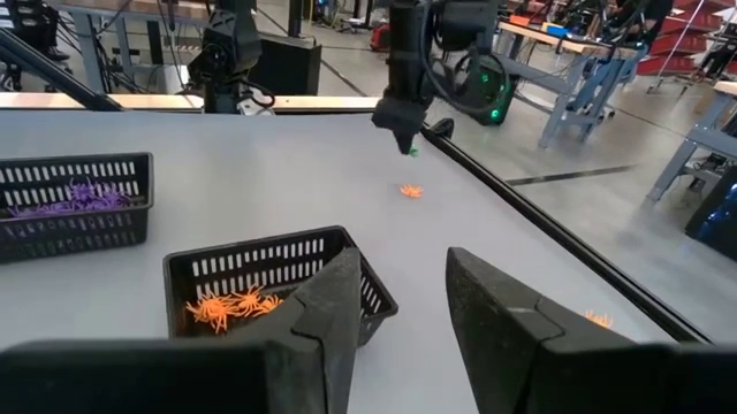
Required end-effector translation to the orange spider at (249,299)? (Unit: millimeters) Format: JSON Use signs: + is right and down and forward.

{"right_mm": -113, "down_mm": 133, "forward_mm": 175}

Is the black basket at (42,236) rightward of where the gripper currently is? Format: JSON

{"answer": false}

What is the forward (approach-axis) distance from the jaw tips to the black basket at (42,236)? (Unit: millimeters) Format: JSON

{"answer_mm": 192}

